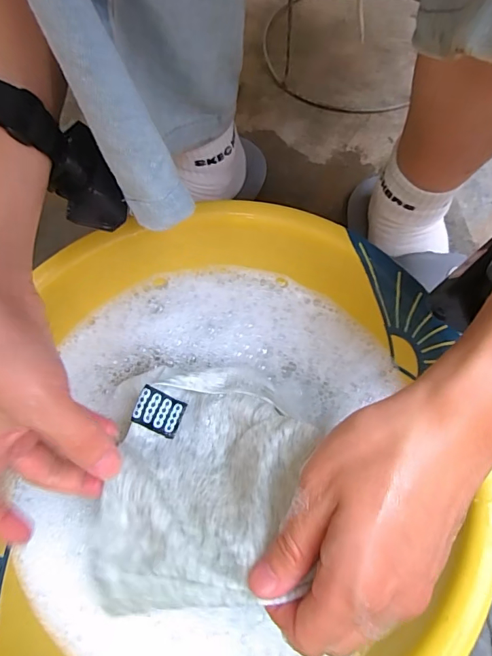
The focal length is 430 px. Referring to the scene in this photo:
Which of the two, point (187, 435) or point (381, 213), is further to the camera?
point (381, 213)

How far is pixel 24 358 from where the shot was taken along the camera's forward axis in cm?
20.6

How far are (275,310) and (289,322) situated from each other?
0.02 metres

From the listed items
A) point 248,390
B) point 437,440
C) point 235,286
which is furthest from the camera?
point 235,286

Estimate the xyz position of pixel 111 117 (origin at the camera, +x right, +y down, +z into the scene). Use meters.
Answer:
(-0.068, -0.106, 0.215)

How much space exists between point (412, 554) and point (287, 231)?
0.826 feet

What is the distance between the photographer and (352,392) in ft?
1.16

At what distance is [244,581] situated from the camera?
8.10 inches

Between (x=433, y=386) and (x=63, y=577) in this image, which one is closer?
(x=433, y=386)

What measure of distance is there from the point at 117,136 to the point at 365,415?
0.614 feet

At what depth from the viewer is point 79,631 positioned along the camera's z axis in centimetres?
28.6

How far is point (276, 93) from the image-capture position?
608mm

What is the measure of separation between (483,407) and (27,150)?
26.1 cm

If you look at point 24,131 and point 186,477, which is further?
point 186,477

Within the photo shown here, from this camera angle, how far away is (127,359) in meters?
0.37

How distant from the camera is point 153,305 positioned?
39.3 centimetres

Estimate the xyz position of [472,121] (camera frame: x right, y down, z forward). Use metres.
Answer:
(0.141, -0.128, 0.266)

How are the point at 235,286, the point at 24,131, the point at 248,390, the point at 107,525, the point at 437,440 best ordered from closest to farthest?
1. the point at 437,440
2. the point at 24,131
3. the point at 107,525
4. the point at 248,390
5. the point at 235,286

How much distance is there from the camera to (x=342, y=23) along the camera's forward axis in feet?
2.16

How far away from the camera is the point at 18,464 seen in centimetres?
25.1

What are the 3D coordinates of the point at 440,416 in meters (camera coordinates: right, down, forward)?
(0.080, 0.037, 0.177)

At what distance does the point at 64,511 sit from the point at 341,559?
0.23 m

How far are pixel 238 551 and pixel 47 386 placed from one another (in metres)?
0.13
